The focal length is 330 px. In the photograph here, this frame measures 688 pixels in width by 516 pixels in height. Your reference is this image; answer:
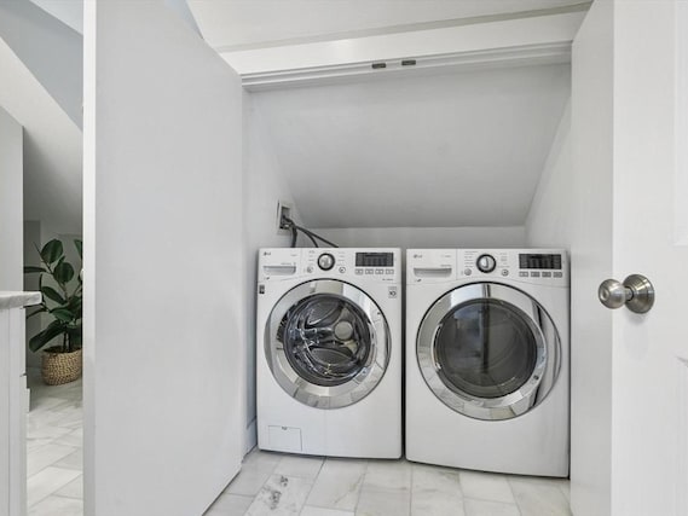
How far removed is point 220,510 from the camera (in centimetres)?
124

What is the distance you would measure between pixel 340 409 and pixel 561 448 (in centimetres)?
92

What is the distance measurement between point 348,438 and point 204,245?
103cm

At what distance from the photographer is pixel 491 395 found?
138 cm

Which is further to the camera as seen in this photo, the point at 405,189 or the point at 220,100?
the point at 405,189

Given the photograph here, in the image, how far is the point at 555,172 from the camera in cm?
159

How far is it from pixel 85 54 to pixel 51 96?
158 centimetres

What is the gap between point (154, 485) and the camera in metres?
0.97

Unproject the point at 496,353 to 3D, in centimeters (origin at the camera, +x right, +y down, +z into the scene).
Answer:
(67, 42, 141)

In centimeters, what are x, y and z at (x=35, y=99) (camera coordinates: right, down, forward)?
(-176, -90, 197)

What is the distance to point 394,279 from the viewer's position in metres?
1.47

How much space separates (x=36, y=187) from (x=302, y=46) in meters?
2.28

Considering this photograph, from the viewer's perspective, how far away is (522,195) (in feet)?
6.28

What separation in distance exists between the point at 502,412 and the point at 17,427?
1.49 m

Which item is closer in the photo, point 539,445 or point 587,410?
point 587,410

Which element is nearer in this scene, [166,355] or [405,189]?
[166,355]

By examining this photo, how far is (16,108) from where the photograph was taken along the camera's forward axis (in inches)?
80.9

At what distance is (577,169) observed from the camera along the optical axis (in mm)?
1166

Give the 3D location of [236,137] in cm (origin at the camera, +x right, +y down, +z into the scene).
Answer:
(-45, -51, 142)

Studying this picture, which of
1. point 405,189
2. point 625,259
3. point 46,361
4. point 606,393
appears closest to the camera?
point 625,259

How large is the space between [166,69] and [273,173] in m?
0.87

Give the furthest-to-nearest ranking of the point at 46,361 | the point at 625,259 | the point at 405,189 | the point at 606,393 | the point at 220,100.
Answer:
the point at 46,361, the point at 405,189, the point at 220,100, the point at 606,393, the point at 625,259

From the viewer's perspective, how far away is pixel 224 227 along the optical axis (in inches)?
52.6
